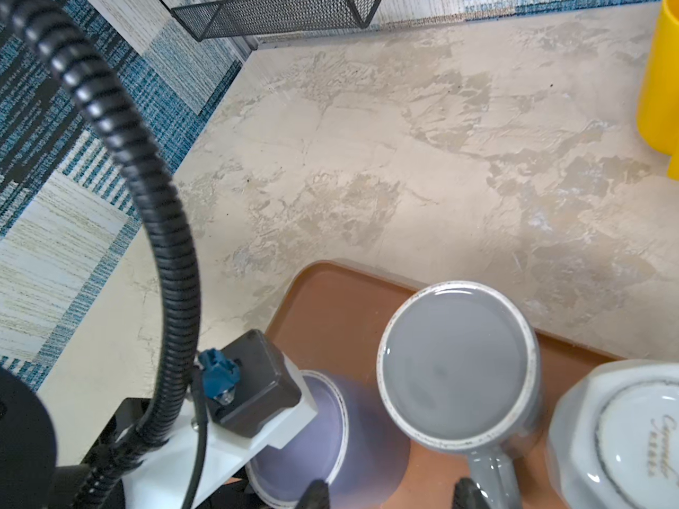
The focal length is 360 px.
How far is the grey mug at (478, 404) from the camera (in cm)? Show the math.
Actual span ≈ 6.1 cm
Endpoints: (433, 449), (539, 347)
Span in the image = √((539 − 433)² + (449 − 347)²) = 147 px
Distance = focal length × actual span ÷ span in the image = 360 × 6.1 ÷ 147 = 14.9 cm
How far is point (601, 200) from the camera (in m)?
0.29
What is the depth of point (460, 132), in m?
0.37
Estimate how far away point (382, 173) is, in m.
0.40
